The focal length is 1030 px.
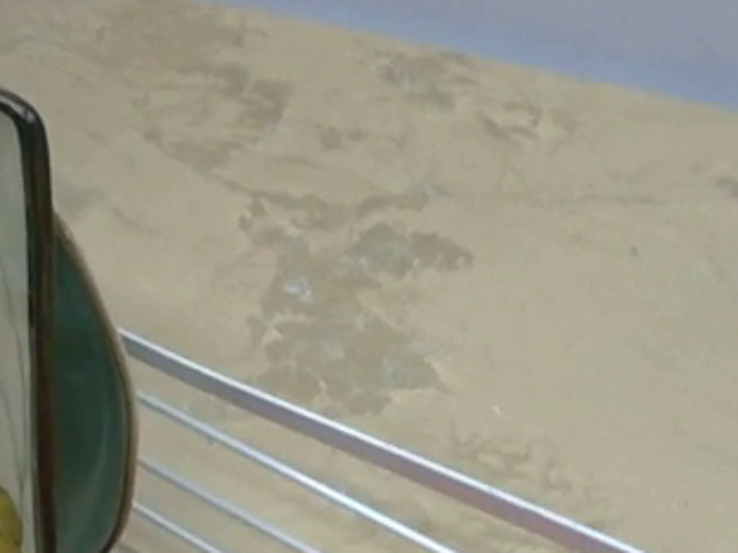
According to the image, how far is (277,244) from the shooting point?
1.804ft

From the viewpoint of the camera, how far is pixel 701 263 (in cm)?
53.6

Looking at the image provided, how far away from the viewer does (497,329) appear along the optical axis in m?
0.502

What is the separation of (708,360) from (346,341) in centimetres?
16.1

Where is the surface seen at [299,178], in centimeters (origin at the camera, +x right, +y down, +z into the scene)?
(-4.2, -5.5, 59.3)

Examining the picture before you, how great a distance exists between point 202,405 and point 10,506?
0.165m

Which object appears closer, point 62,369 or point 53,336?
point 53,336

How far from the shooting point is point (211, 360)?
19.14 inches

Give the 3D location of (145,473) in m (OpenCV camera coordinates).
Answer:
(-0.098, 0.086, 0.435)

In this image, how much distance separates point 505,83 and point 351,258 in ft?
0.604

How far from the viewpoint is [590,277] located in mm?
528

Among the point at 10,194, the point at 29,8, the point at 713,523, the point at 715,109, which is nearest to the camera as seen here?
the point at 10,194

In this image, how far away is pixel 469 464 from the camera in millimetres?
440

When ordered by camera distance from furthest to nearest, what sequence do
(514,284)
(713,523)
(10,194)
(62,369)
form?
(514,284) > (713,523) > (62,369) > (10,194)

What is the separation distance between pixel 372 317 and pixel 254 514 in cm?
12.7

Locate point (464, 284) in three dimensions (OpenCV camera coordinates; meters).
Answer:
(0.045, 0.005, 0.525)

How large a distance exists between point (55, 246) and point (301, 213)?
308mm

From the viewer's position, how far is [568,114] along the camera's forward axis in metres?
0.635

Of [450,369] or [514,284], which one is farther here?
[514,284]

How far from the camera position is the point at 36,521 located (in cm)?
28.7

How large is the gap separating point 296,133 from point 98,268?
15.5 centimetres

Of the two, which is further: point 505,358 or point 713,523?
point 505,358

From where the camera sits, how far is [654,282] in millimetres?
526
